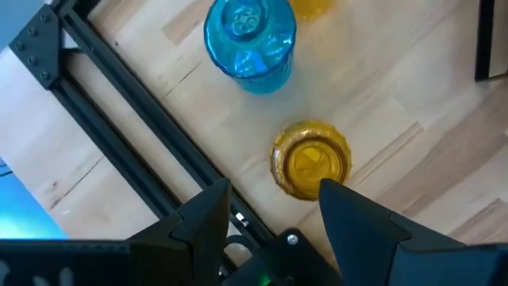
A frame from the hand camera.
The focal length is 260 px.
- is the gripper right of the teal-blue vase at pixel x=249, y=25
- yes
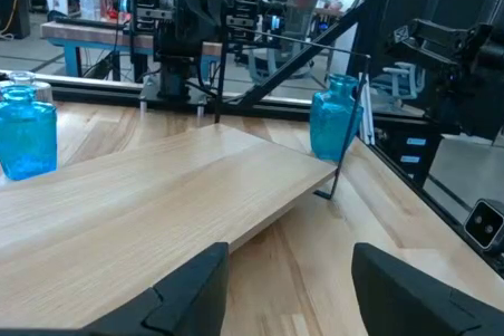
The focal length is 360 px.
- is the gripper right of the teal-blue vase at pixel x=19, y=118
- yes
